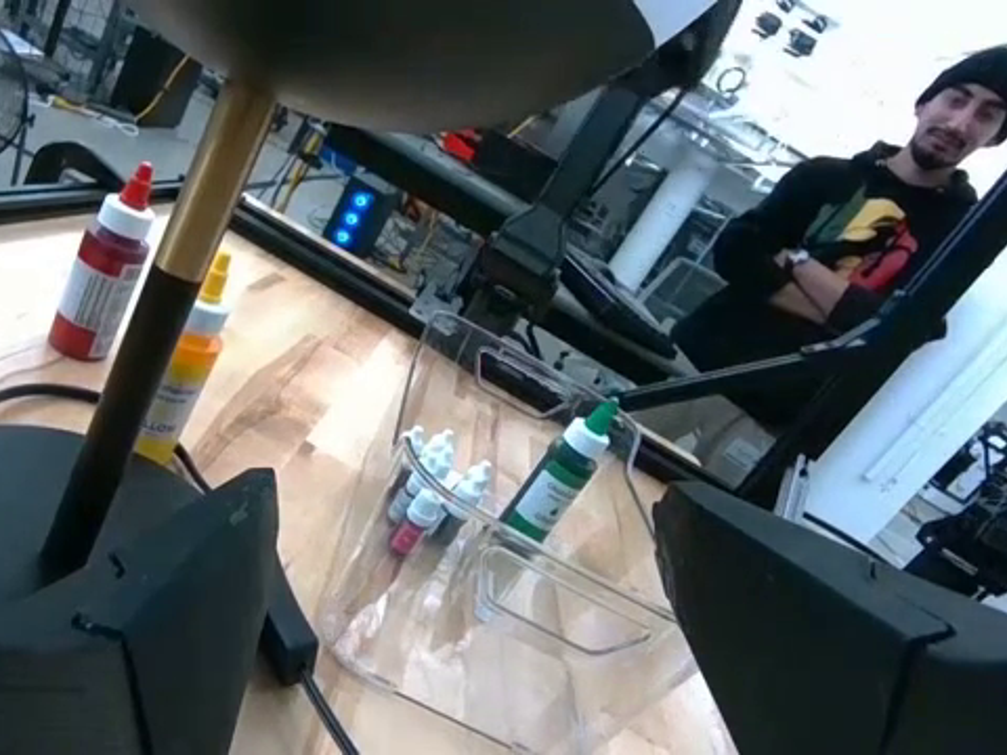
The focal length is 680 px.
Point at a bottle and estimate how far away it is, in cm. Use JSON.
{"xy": [110, 254], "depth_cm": 39.1}
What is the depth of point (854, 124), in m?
3.22
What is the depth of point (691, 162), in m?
3.52
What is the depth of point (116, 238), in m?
0.39
